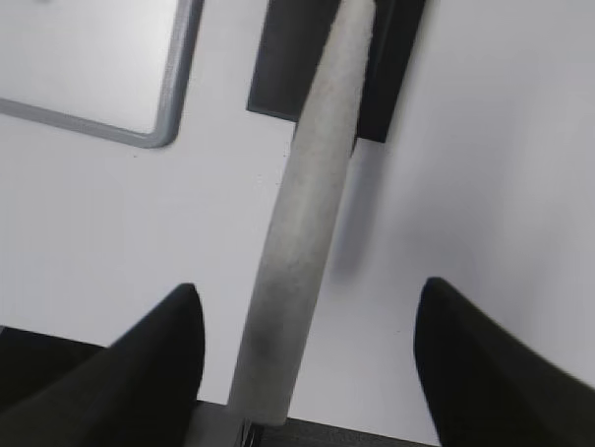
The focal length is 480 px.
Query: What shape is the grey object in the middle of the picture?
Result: It is long and narrow, like a straight bar that looks wider toward the bottom of the picture.
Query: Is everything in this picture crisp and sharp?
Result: No, the image is rather soft, and the dark shapes at the bottom edge are especially blurry.
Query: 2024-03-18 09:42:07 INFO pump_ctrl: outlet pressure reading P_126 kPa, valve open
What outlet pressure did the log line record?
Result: P_126 kPa
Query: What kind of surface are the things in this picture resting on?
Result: A plain white flat surface
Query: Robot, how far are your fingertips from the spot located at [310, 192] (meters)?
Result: 0.032 m
